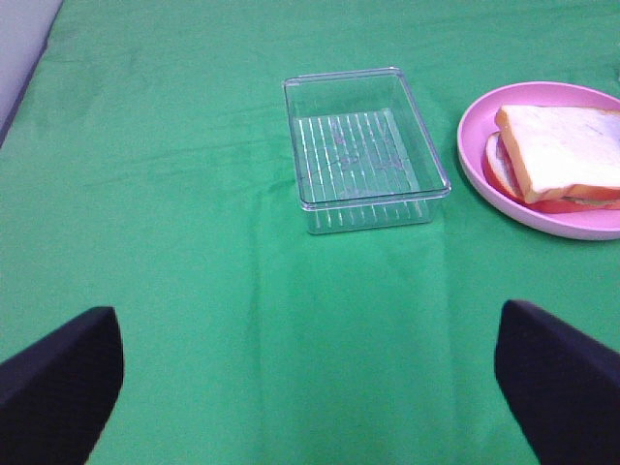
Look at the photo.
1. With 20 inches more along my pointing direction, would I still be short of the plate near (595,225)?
No
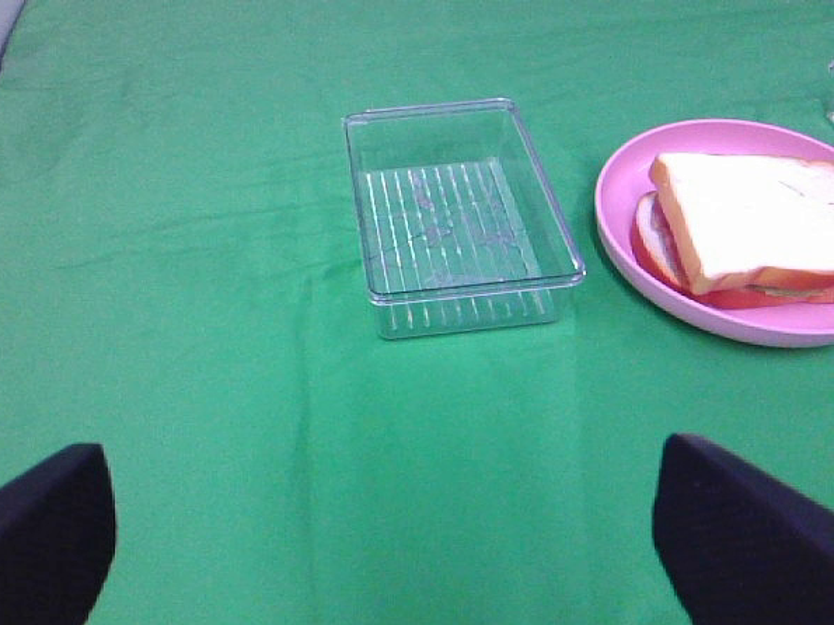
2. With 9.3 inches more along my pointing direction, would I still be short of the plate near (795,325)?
Yes
